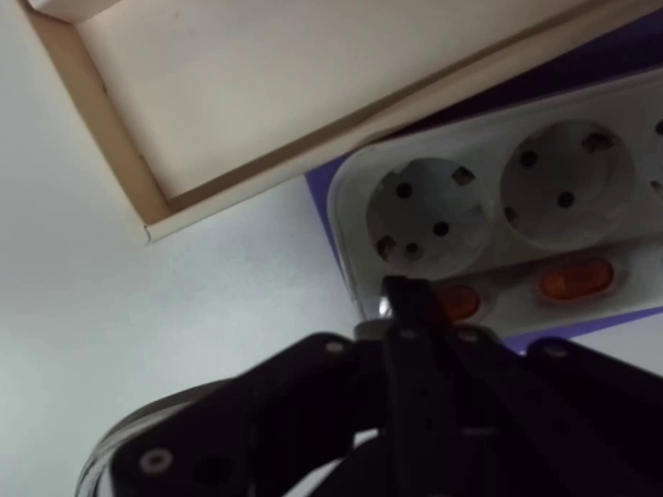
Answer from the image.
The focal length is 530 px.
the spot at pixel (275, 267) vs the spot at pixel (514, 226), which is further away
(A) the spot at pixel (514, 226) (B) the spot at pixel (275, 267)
B
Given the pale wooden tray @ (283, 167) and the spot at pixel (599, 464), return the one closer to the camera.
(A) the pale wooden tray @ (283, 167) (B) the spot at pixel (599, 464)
B
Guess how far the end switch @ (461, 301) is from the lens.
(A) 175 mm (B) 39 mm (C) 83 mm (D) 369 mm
A
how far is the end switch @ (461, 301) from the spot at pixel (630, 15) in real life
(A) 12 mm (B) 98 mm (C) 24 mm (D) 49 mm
B
